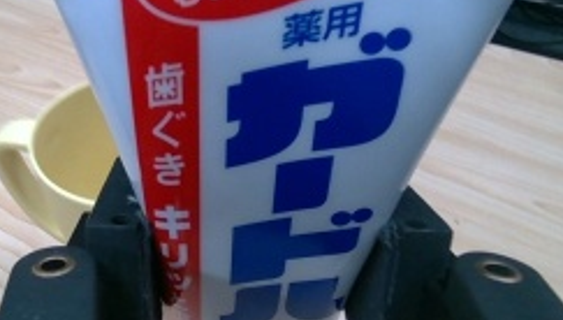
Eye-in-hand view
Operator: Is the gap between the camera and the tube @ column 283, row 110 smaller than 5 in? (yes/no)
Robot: yes
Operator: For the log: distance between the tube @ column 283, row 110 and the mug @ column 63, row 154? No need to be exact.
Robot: My estimate is 7 in.
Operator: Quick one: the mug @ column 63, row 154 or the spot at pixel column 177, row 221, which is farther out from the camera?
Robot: Farther: the mug @ column 63, row 154
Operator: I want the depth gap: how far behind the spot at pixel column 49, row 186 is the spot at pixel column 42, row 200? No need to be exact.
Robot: 2 in more distance.
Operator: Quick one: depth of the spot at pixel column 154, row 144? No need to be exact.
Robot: Somewhere near 2 in.
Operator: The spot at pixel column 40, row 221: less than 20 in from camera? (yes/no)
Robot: yes
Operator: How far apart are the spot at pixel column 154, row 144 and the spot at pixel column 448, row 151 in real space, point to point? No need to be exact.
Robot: Estimated: 13 in.
